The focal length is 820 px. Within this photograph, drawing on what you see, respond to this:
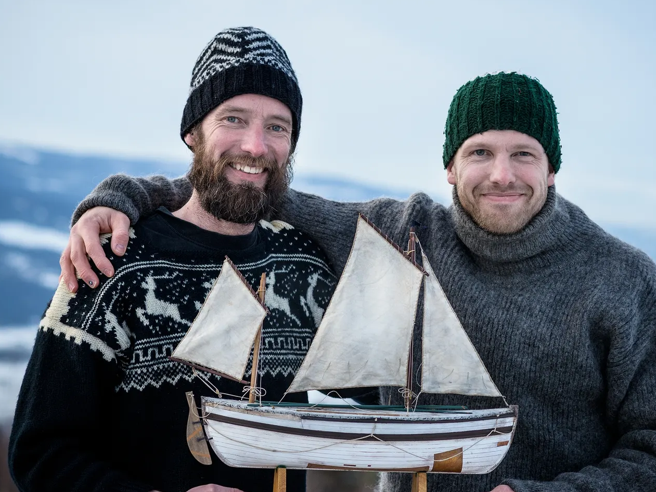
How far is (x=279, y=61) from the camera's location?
5.51 meters

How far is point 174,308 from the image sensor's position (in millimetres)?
5064

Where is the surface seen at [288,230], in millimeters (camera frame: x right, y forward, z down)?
(-284, 5928, -115)

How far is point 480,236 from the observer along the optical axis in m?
5.48

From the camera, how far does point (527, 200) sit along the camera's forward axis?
17.3ft

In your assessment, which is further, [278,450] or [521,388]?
[521,388]

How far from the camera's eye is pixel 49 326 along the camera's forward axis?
15.9 ft

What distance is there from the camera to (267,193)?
537cm

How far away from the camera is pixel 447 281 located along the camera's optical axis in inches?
221

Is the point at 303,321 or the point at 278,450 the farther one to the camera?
the point at 303,321

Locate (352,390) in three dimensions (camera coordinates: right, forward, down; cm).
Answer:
(18, 588, 104)

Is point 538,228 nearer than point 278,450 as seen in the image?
No

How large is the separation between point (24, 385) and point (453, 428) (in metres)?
2.51

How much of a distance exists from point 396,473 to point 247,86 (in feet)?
9.11

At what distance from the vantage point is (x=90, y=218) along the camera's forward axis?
5.28 meters

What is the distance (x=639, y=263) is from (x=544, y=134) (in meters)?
1.09

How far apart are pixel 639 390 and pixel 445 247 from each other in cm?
160

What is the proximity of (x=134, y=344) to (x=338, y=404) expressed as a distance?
129cm

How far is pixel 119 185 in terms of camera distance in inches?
226

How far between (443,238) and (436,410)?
145 cm

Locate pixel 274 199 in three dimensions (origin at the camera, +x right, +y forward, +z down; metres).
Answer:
(-0.35, 5.49, -0.31)
